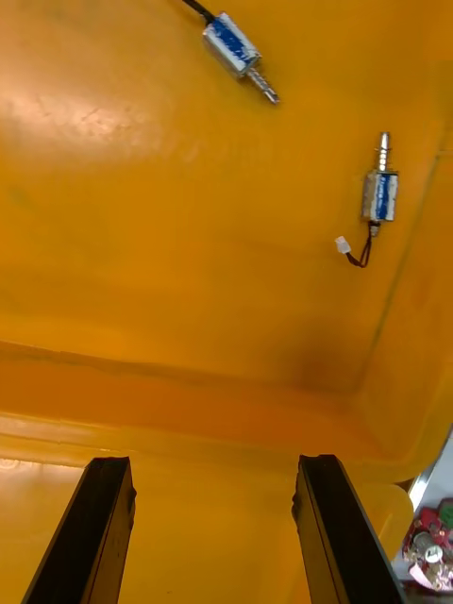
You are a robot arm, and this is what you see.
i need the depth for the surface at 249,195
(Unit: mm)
Approx. 232 mm.
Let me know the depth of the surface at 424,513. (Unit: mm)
Approx. 311 mm.
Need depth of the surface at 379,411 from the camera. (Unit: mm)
Approx. 250 mm.
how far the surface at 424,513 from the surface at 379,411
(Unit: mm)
Approx. 139 mm.
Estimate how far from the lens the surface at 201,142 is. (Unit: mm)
Approx. 222 mm.
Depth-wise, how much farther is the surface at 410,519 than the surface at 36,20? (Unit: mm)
Approx. 32 mm.
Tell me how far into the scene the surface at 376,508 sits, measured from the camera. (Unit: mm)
Approx. 227 mm.
